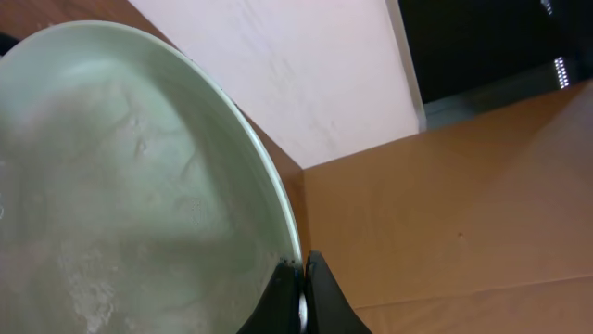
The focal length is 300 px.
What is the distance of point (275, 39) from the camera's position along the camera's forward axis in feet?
1.874

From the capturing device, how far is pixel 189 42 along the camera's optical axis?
1.799 ft

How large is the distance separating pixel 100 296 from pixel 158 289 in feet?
0.094

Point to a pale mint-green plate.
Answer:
(119, 195)

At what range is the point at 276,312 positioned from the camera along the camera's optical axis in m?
0.060

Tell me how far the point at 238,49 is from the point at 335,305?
0.585 m

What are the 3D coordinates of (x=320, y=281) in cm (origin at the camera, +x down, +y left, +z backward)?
(2.8, -0.6, -7.2)

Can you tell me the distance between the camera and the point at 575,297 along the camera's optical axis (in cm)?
55.1

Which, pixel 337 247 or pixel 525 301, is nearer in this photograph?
pixel 525 301

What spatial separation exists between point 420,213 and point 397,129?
253 mm

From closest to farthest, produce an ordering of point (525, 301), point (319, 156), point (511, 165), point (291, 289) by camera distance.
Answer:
point (291, 289) < point (525, 301) < point (511, 165) < point (319, 156)

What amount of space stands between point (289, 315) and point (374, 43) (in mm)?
638

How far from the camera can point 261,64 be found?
0.614 metres

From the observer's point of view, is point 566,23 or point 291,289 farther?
point 566,23

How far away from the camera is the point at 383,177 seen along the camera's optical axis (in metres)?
0.843

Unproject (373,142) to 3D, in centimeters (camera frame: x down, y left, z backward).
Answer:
(-7.0, -24.0, -90.1)

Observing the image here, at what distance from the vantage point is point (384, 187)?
0.825 m

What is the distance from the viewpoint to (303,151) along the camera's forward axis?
89.4 cm
